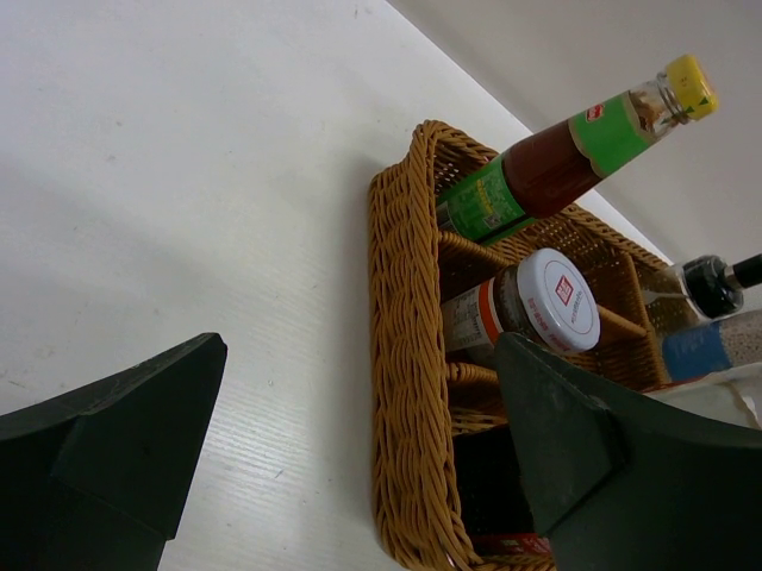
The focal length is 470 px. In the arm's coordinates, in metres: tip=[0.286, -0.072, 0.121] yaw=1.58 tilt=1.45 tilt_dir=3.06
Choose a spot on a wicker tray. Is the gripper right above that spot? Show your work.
Wicker tray: at (430, 399)
Where the gripper would land: (226, 419)
Error right in the picture ≈ 0.077 m
Error up in the picture ≈ 0.008 m
Picture right, in the arm's axes = (cos(yaw), sin(yaw)) = (cos(1.58), sin(1.58)) = (-0.009, 1.000)
Picture up, in the arm's axes = (-sin(yaw), cos(yaw)) = (-1.000, -0.009)
Move = error right × picture right + error up × picture up = 0.077 × (-0.009, 1.000) + 0.008 × (-1.000, -0.009) = (-0.009, 0.077) m
New position = tip + move = (0.286, -0.072) + (-0.009, 0.077) = (0.277, 0.005) m
Length of the move = √((-0.009)² + 0.077²) = 0.078 m
Lined up (within 0.02 m)? 0.078 ≥ 0.02, so no
